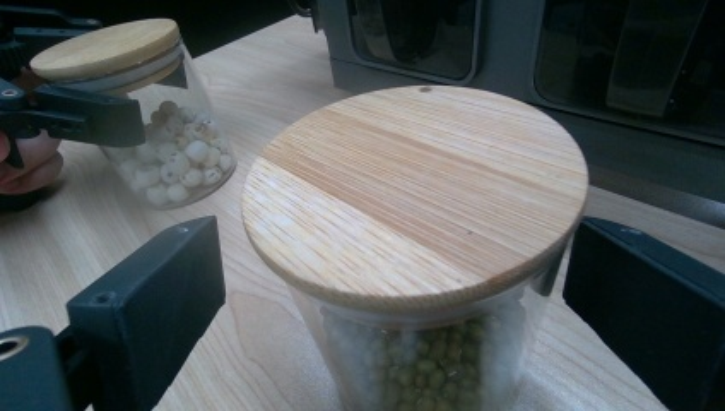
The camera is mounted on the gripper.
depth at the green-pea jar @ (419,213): 100 millimeters
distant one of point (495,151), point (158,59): Point (158,59)
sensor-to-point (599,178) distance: 233 millimeters
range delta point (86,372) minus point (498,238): -28 millimeters
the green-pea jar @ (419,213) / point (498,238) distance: 21 millimeters
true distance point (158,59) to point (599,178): 289 millimeters
